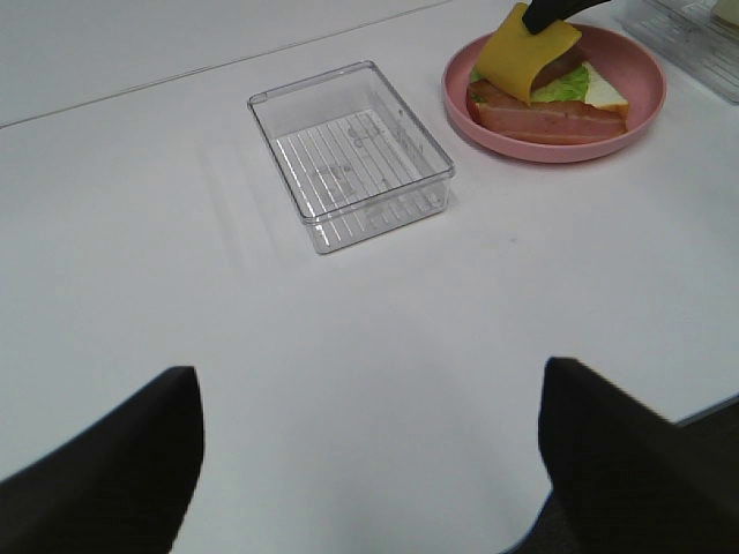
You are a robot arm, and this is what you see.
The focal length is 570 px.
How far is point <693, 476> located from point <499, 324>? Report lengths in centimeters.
34.8 centimeters
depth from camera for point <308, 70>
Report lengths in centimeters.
66.4 centimeters
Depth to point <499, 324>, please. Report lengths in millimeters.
417 millimeters
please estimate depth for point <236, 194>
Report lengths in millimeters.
537 millimeters
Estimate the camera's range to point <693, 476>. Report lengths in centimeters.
7.5 centimeters
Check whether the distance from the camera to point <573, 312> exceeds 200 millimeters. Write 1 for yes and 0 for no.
1
